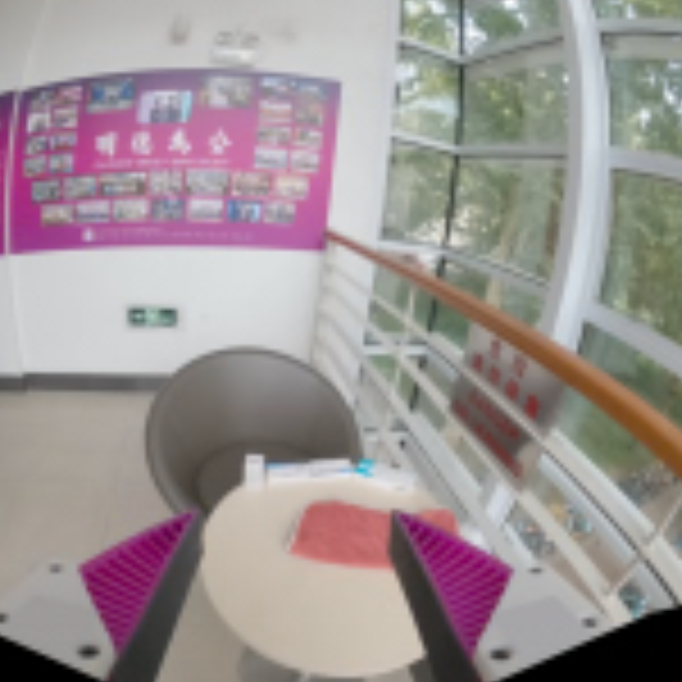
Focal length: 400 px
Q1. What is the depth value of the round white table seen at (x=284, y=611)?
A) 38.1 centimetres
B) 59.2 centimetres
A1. B) 59.2 centimetres

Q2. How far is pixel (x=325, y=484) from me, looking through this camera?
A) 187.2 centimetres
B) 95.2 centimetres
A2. B) 95.2 centimetres

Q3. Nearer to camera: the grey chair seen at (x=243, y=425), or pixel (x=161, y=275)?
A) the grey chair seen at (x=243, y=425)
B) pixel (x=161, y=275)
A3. A) the grey chair seen at (x=243, y=425)

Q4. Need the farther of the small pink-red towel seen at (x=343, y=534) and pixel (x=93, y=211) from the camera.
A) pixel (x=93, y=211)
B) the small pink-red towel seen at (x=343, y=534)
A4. A) pixel (x=93, y=211)

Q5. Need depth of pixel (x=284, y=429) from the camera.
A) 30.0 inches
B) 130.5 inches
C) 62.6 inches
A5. C) 62.6 inches

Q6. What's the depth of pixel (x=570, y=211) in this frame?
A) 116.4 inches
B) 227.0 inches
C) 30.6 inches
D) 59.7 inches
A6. D) 59.7 inches

